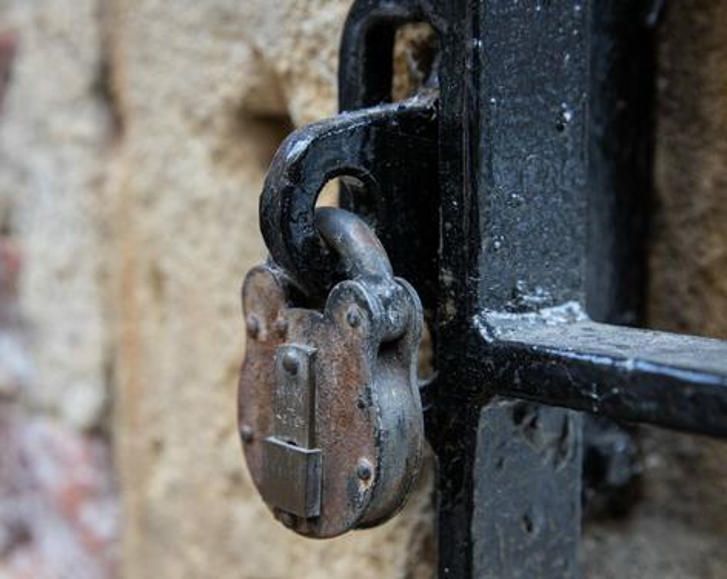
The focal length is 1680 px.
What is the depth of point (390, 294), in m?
0.492
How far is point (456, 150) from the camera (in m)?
0.512
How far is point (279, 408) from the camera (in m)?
0.525
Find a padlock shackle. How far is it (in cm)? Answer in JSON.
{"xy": [353, 244], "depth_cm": 50.3}
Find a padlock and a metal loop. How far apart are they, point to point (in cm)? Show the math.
Padlock: pixel (331, 387), depth ~ 50.6 cm
Metal loop: pixel (328, 162), depth ~ 51.0 cm
Difference across the image ~ 6.8 cm
Depth difference = 51.0 - 50.6 = 0.4 cm
Total distance = sqrt(difference across the image**2 + depth difference**2) = sqrt(6.8**2 + 0.4**2) = 6.8 cm
